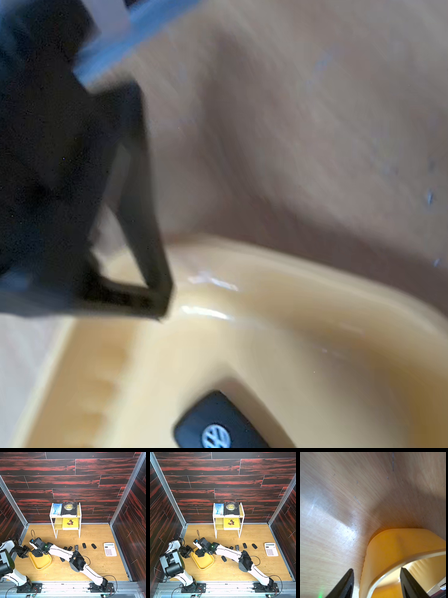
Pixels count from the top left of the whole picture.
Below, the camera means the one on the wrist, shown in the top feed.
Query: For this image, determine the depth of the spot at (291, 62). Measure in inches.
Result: Roughly 11.1 inches
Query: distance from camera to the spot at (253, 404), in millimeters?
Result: Roughly 199 millimeters
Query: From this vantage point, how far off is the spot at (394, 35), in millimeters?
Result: Roughly 282 millimeters
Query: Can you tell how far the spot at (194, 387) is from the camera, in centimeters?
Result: Roughly 20.4 centimeters
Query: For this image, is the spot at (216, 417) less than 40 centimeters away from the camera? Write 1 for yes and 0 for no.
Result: 1
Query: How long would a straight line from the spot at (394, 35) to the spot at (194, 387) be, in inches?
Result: Roughly 9.3 inches
